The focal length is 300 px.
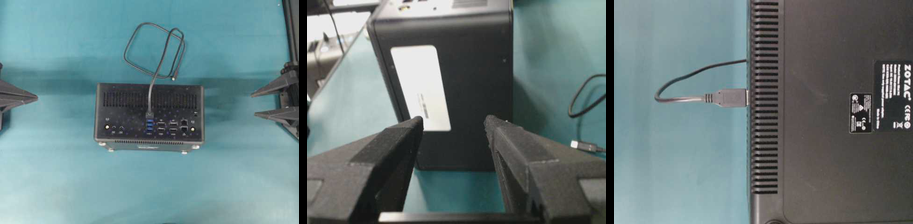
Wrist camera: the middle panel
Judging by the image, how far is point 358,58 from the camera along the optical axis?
0.60 metres

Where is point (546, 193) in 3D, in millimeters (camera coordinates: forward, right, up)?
(76, 23, -19)

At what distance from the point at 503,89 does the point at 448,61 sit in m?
0.06

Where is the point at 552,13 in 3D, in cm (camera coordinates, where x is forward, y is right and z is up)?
(66.2, 21.4, 22.5)

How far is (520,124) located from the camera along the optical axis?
424 mm

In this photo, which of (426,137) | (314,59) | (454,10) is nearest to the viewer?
(454,10)

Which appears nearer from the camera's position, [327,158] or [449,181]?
[327,158]

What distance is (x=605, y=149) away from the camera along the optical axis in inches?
14.29

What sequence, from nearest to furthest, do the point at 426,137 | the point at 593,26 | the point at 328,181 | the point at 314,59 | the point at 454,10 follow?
the point at 328,181 → the point at 454,10 → the point at 426,137 → the point at 593,26 → the point at 314,59

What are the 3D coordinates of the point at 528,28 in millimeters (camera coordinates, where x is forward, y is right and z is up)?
(621, 152, 180)

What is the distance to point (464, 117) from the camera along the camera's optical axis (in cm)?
30.9

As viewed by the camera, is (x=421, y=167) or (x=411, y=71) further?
(x=421, y=167)

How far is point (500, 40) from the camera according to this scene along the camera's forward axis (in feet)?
0.81

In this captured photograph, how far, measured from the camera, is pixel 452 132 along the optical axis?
0.33 metres

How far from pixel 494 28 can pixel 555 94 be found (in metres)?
0.26

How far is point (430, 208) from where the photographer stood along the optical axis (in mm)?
341

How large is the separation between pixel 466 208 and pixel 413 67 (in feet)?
0.55

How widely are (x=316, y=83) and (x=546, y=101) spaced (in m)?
0.98

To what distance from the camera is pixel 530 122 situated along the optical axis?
0.42m

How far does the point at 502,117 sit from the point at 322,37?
45.29 inches

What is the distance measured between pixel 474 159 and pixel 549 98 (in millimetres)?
175

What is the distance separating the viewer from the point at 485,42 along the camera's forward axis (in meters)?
0.25

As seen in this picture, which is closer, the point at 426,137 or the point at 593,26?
the point at 426,137
